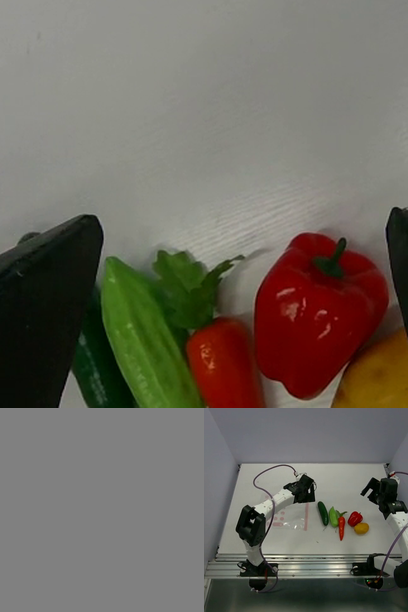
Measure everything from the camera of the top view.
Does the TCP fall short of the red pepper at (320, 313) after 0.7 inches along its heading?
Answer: Yes
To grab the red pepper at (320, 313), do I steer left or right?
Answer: right
